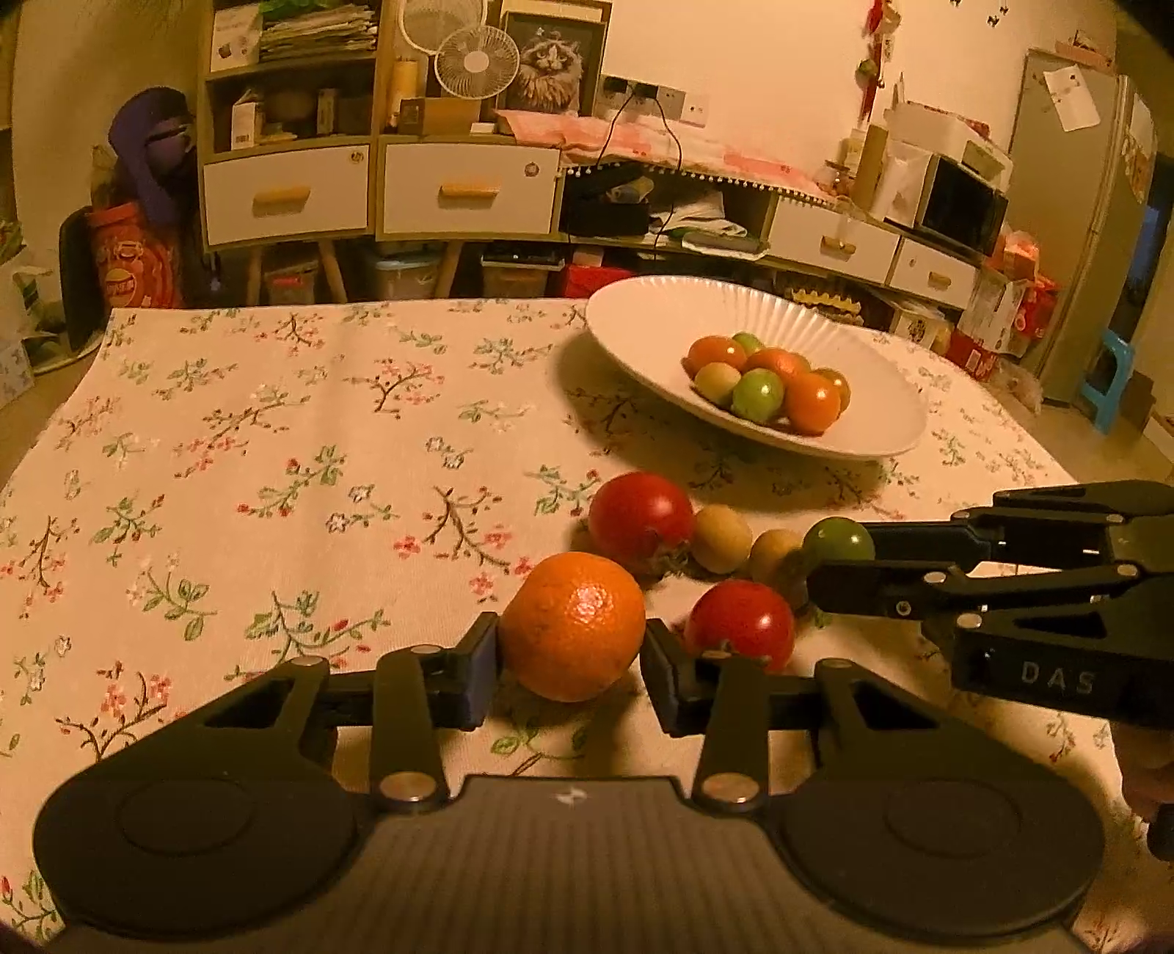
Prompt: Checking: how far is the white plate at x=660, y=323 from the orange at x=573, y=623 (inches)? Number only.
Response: 10.1

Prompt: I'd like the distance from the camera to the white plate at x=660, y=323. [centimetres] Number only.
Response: 33.7

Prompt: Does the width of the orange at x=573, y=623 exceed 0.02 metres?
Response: yes

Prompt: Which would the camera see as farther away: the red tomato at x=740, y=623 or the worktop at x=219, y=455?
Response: worktop

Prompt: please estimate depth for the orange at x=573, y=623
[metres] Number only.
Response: 0.132

